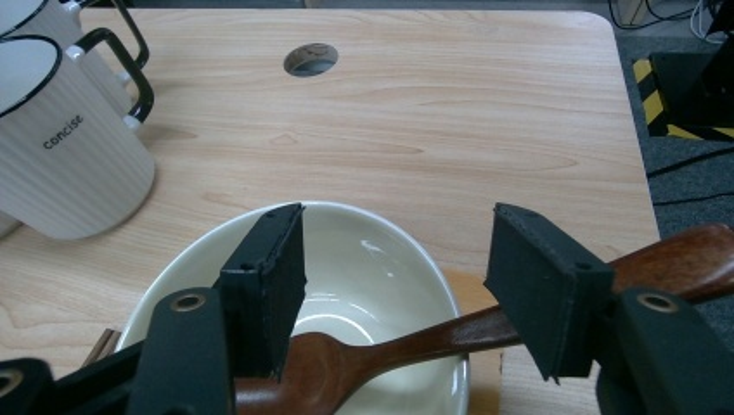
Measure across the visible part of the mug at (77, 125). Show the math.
Actual span ≈ 12.1 cm
Opposite edges: (77, 42), (77, 237)
Span in the image = 237 − 42 = 195 px
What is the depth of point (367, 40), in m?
0.340
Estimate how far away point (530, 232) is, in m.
0.084
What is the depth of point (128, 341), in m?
0.126
